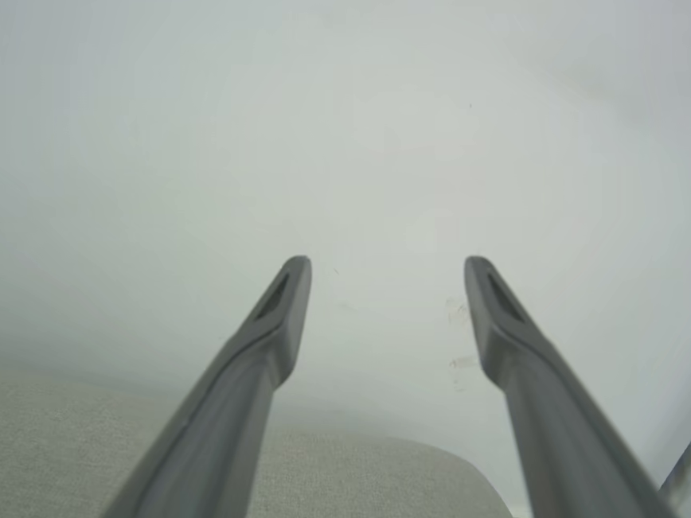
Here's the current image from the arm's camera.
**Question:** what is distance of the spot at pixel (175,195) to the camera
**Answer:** 517 mm

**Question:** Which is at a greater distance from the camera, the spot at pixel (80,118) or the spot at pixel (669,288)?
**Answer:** the spot at pixel (669,288)

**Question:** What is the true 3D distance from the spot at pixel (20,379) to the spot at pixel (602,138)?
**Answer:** 748 mm

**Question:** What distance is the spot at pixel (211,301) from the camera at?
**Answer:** 562 mm

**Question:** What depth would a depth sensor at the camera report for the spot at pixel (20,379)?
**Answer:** 392 mm

